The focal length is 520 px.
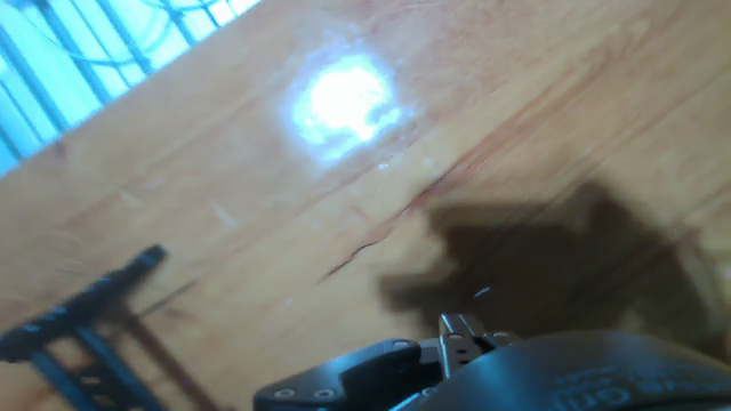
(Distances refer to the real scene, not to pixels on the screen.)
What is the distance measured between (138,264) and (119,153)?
0.10 m

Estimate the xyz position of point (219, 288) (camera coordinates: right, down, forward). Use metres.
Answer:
(-0.132, 0.070, 0.447)

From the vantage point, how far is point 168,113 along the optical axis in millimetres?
433

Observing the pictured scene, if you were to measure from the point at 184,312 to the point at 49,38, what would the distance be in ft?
0.84

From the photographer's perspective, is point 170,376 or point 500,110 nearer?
point 500,110

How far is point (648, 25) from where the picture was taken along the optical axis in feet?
1.38

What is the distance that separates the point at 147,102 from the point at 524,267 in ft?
1.14

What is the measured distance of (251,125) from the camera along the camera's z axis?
1.421 feet

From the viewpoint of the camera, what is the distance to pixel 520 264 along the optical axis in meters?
0.44

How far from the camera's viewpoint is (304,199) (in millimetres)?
439

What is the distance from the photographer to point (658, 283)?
1.445ft

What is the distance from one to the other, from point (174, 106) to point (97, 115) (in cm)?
6.5

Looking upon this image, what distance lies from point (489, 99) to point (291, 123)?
0.17 metres

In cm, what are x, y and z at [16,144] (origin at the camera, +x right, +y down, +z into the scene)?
(-30.5, -5.4, 44.3)

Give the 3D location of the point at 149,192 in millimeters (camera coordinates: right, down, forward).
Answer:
(-190, -13, 440)

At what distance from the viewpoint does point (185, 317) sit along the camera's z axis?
17.74 inches

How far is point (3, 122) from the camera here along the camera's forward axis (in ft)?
1.45

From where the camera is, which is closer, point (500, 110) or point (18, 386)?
point (500, 110)

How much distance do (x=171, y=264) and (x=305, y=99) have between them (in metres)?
0.18

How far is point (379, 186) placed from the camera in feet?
1.43
